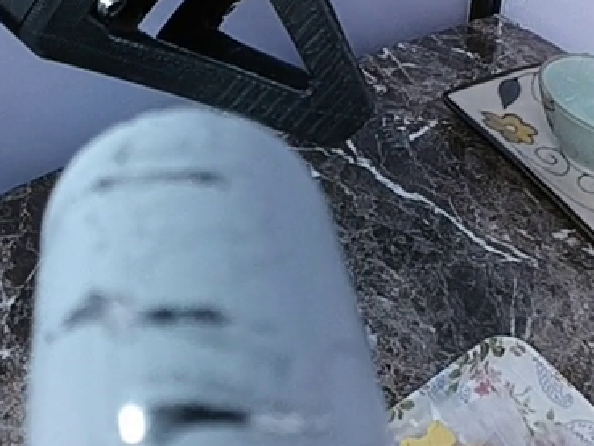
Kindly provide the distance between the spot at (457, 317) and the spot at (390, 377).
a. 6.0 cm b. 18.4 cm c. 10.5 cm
a.
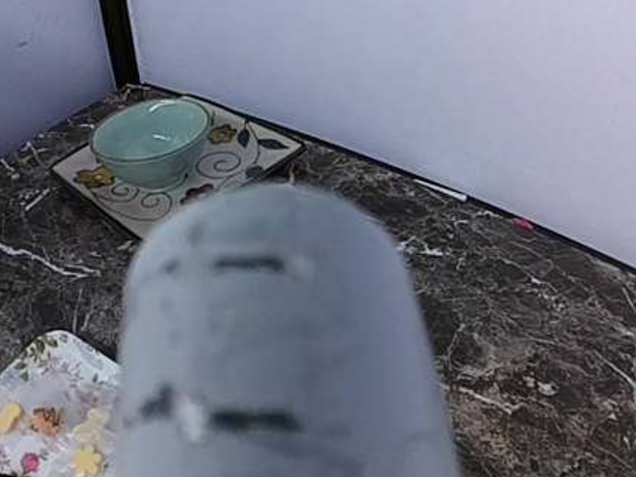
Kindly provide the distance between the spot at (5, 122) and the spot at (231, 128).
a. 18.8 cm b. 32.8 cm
b.
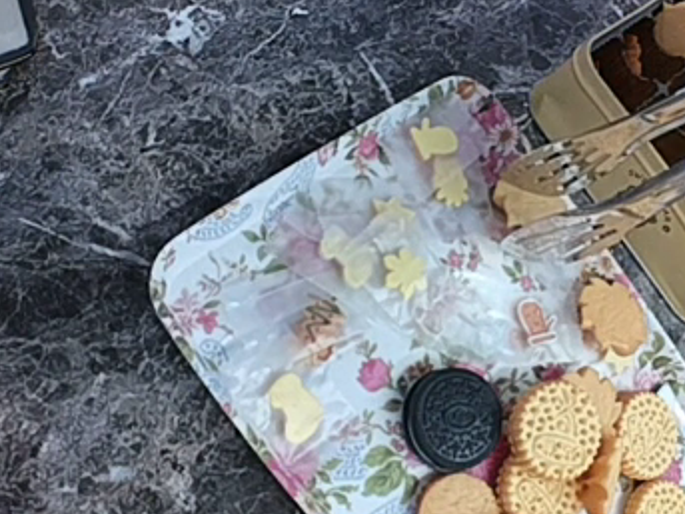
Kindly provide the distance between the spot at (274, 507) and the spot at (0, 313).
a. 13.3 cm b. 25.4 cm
a.
